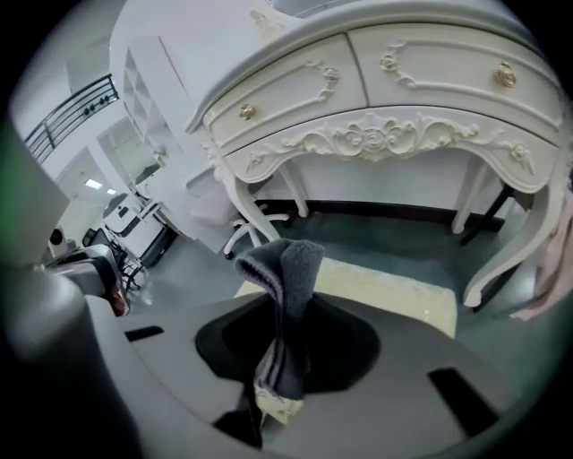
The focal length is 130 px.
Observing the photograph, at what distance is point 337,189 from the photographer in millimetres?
746

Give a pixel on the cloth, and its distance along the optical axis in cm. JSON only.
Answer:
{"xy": [282, 309], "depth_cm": 8.5}

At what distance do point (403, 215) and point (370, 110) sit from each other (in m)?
0.719

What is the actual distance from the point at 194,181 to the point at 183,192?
11.0cm

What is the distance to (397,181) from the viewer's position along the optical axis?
0.534 meters

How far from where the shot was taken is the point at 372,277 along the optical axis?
166 millimetres

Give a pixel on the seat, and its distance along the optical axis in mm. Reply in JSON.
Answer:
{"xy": [395, 292], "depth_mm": 138}

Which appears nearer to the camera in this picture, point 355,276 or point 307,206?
point 355,276

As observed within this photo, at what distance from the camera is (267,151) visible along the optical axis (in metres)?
0.269

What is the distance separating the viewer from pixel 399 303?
12.7 centimetres

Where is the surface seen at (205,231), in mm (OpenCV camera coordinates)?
(-650, 42, 938)

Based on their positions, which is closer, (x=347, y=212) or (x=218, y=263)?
(x=347, y=212)

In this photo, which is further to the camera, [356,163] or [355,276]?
[356,163]

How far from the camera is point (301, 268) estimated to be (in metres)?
0.087

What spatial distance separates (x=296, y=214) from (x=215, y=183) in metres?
0.659

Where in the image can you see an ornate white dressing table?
(375,98)

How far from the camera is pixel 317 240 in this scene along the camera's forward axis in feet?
2.630

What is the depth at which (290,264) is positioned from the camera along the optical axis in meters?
0.087

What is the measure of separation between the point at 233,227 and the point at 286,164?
738mm

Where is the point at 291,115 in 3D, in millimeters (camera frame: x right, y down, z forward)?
(2, -197, 201)
